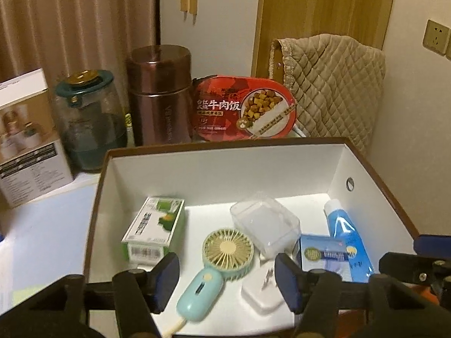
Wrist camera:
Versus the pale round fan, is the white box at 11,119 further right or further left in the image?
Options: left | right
left

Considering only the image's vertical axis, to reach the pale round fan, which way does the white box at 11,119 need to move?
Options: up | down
down

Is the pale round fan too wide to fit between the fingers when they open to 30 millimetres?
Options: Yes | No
Yes

